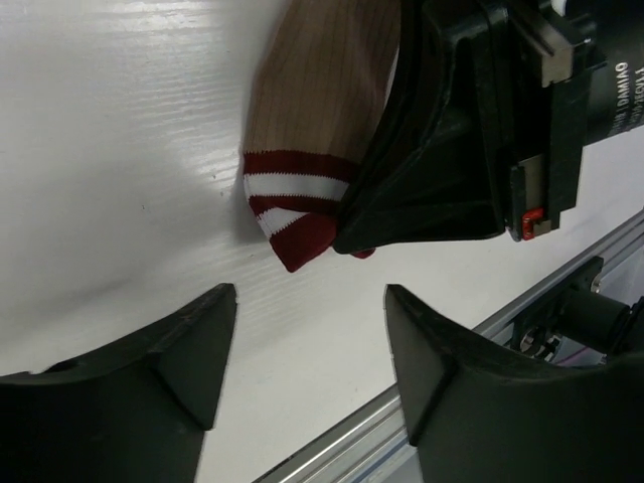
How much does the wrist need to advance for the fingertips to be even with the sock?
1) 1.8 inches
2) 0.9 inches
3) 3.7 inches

3

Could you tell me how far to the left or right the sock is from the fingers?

Right by 0.2 inches

